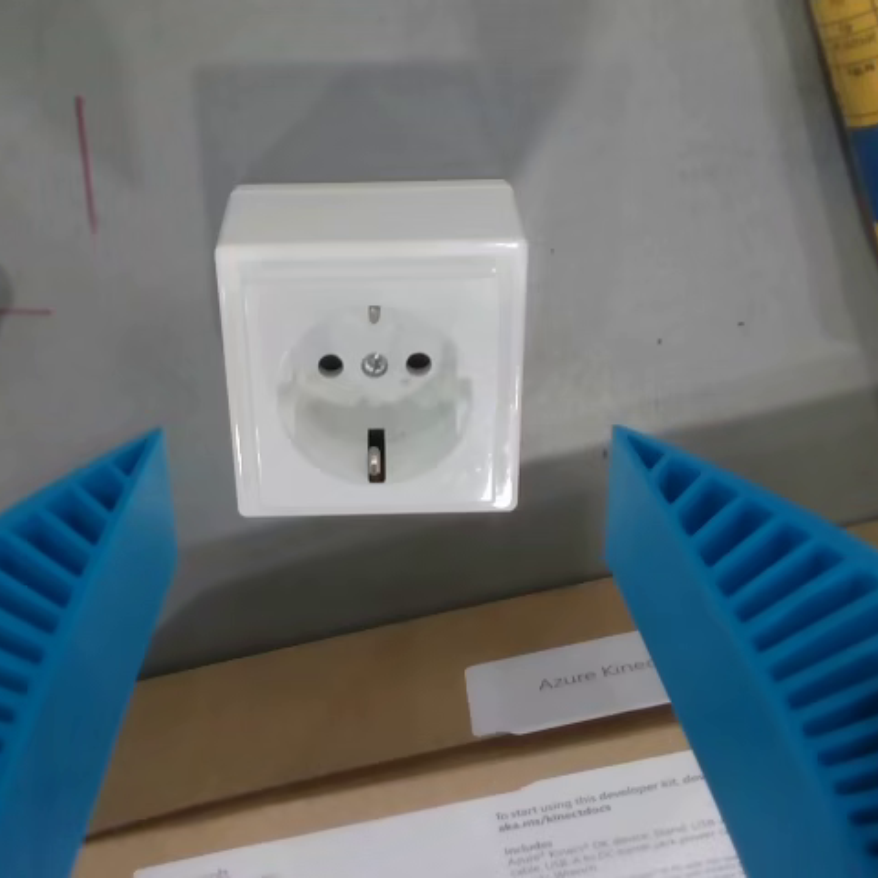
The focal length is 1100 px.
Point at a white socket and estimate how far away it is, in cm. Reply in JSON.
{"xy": [372, 297], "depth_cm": 21.5}
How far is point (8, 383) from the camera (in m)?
0.275
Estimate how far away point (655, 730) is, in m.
0.251
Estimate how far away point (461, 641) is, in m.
0.291
